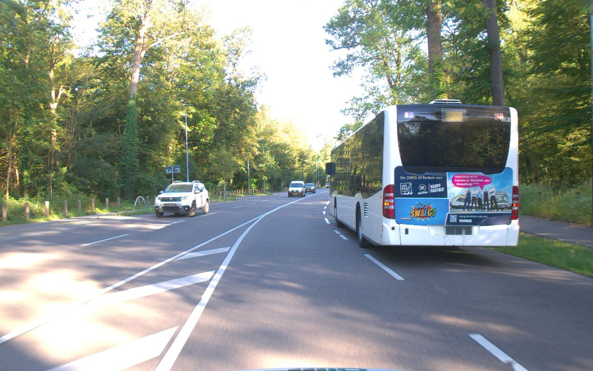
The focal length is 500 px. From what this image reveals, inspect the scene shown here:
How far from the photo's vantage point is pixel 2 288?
24.9 ft

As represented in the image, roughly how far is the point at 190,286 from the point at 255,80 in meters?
63.5

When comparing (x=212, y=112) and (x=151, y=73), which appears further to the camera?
(x=212, y=112)

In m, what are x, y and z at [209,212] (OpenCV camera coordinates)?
(-5.05, 1.58, 27.50)

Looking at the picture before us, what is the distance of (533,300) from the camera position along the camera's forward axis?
21.7 feet

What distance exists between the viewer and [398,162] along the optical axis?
8.34m

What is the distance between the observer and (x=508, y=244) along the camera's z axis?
326 inches

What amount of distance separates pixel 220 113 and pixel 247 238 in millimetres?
53374

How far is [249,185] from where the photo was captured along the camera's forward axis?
75.6m

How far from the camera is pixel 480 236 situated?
827 centimetres

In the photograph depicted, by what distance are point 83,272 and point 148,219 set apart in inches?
582

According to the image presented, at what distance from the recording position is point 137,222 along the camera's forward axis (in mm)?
21085

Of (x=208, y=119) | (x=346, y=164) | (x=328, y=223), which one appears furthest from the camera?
(x=208, y=119)

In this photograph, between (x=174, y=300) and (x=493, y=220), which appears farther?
(x=493, y=220)

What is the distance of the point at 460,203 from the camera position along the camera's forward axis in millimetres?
8269

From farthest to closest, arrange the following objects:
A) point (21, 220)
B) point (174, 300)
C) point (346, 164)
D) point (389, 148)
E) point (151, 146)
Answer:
point (151, 146) > point (21, 220) > point (346, 164) > point (389, 148) > point (174, 300)

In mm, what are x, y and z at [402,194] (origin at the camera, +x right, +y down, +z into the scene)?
(1639, 180, 8080)

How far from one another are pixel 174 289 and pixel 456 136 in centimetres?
507

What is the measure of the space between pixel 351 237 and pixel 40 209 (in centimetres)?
1843

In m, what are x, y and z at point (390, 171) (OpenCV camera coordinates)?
(1.60, -0.19, 8.94)

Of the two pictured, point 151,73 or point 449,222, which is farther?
point 151,73

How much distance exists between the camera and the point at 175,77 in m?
53.4

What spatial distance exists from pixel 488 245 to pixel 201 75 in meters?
51.2
